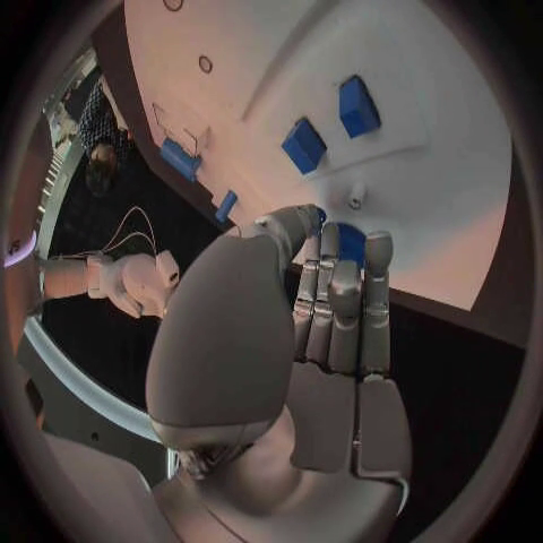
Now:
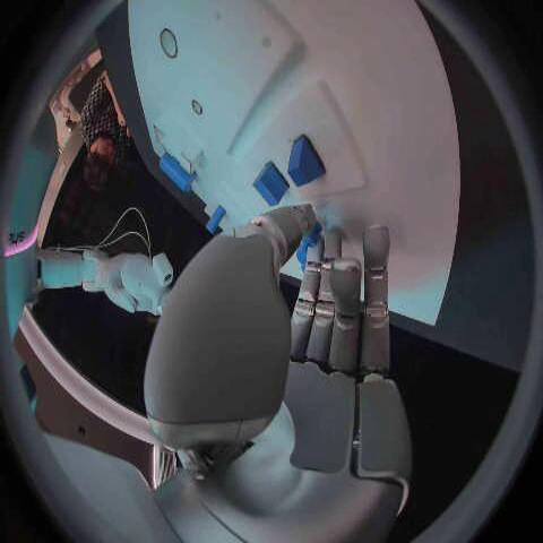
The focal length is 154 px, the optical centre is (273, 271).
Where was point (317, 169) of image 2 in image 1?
[372, 118]
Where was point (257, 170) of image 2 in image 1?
[282, 134]
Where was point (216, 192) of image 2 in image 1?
[226, 176]
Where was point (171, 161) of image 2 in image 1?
[173, 146]
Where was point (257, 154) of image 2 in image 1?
[283, 114]
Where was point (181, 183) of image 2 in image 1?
[185, 171]
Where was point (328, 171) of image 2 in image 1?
[383, 123]
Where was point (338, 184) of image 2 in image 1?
[393, 143]
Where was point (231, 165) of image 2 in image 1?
[245, 136]
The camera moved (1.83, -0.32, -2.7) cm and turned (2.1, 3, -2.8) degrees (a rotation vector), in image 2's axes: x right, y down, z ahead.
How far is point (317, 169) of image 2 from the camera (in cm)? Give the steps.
Match in image 1: (372, 118)
Lens distortion: too large to triangulate
Depth by eye ≈ 7.7 cm
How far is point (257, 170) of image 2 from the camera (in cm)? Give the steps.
Match in image 1: (282, 134)
Lens distortion: too large to triangulate
Depth by eye ≈ 12.2 cm
